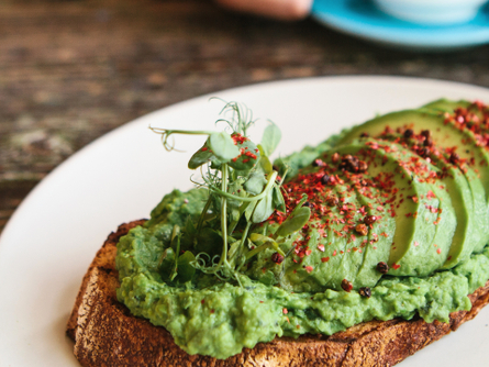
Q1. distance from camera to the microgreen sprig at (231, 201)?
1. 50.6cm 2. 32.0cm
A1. 2.

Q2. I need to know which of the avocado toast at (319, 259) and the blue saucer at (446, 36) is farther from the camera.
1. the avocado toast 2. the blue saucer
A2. 2.

